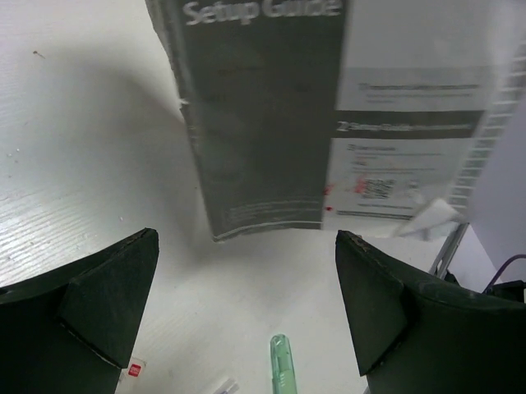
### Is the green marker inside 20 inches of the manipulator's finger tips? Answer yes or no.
yes

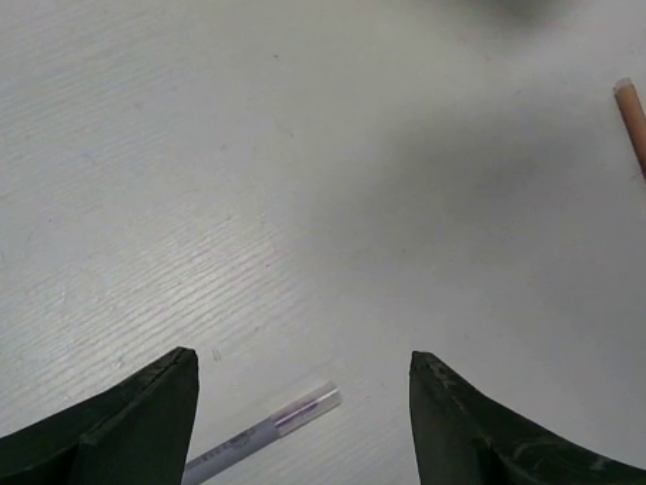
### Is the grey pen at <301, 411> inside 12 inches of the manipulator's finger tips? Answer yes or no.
yes

